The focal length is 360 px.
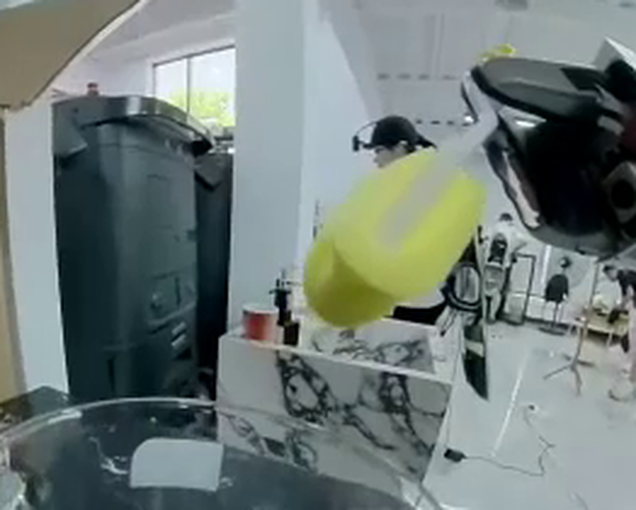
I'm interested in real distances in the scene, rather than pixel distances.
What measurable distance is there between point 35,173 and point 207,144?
2.107 ft

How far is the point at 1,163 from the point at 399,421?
79.5 centimetres

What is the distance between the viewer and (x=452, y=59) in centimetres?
372.3

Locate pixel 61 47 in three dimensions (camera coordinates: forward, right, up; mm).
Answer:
(287, -222, 219)

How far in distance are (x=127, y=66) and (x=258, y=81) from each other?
6.49 m

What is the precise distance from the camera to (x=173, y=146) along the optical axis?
938 millimetres

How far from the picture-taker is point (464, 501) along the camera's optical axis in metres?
1.56

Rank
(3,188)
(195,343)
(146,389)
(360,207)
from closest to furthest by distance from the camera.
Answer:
(360,207) < (3,188) < (146,389) < (195,343)

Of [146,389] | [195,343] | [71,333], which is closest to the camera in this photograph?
[71,333]

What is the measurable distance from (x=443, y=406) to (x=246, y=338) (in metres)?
0.39

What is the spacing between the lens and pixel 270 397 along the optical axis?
2.259 ft

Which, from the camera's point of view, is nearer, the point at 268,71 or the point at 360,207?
the point at 360,207

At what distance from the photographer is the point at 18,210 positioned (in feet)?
1.46

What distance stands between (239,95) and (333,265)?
4.052 feet

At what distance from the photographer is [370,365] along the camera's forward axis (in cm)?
65.9

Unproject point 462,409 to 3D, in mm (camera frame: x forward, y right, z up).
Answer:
(2509, 1063, -1011)

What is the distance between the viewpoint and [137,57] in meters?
6.08

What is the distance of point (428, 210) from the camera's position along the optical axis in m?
0.14

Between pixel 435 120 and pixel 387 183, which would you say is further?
pixel 435 120

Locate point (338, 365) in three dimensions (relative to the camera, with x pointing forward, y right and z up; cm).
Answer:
(66.2, 4.3, -19.6)

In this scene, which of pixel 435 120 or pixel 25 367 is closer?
pixel 25 367

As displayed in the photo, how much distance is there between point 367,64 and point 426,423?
380.6 centimetres

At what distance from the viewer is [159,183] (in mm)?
872
